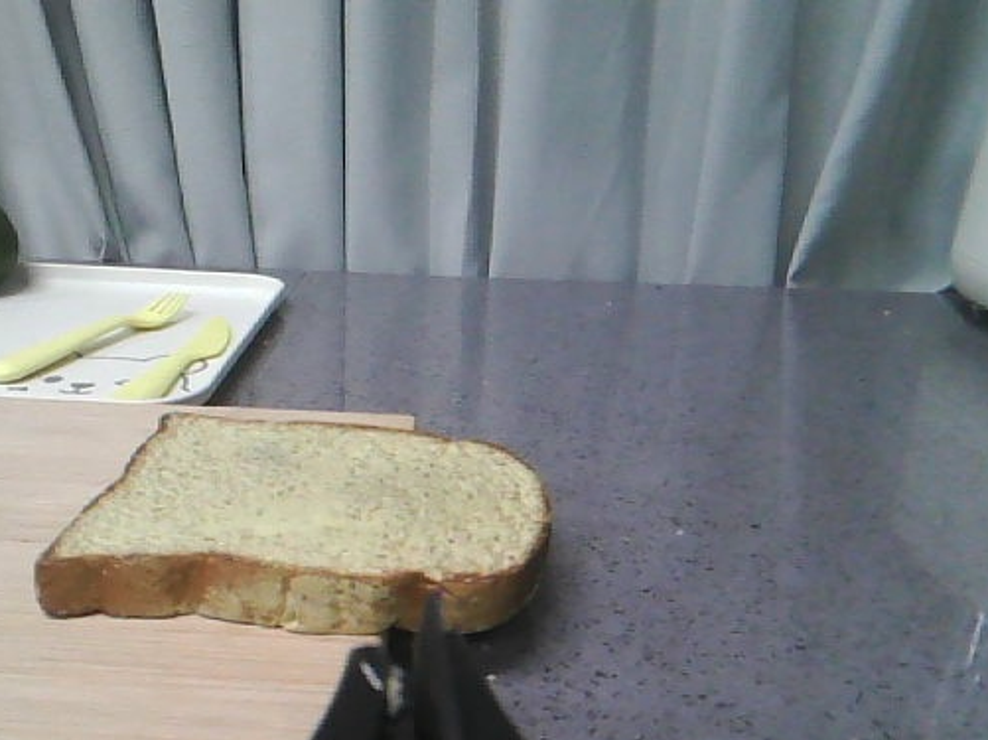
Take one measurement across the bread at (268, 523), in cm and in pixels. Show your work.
True size ≈ 14.1 cm
Opposite edges: (81, 512), (547, 541)
Apparent size = √((547 − 81)² + (541 − 512)²) = 467 px
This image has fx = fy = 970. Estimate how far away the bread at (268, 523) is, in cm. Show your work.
Distance from the camera = focal length × true size / apparent size = 970 × 14.1 / 467 = 29.3 cm
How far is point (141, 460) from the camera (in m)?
0.333
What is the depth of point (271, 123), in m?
0.730
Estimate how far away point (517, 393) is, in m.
0.513
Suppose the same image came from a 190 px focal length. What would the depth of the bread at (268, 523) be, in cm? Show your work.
Distance from the camera = focal length × true size / apparent size = 190 × 14.1 / 467 = 5.7 cm
